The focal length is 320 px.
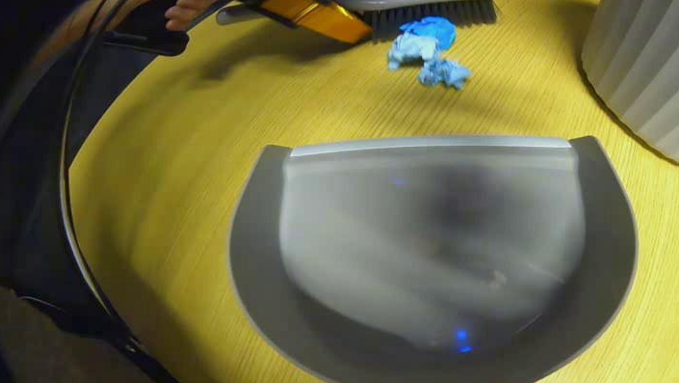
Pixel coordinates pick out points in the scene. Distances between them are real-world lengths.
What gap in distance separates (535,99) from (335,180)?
15.7cm

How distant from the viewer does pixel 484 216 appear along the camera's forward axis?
6.06 inches

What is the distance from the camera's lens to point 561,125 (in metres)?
0.171

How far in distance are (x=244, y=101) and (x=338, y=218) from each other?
169 millimetres

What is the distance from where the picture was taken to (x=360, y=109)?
222 millimetres

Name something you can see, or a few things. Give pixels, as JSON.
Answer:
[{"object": "blue wads", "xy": [422, 47]}, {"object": "dustpan", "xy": [430, 250]}, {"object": "broom", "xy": [430, 5]}]

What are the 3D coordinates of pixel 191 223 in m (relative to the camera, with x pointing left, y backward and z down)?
(0.125, -0.235, 0.024)

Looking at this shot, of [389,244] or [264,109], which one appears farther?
[264,109]

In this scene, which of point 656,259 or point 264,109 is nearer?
point 656,259

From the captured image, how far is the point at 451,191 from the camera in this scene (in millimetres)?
164

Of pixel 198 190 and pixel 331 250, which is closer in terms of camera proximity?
pixel 331 250

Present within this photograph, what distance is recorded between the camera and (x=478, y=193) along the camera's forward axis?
15.9cm

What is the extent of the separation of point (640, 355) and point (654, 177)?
146 mm

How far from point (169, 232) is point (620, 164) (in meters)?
0.359

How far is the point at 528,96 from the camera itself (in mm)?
187

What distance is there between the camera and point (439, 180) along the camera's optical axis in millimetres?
168

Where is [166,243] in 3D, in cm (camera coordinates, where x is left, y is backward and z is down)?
(15.7, -23.8, 4.2)

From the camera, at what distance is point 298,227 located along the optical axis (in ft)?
0.607
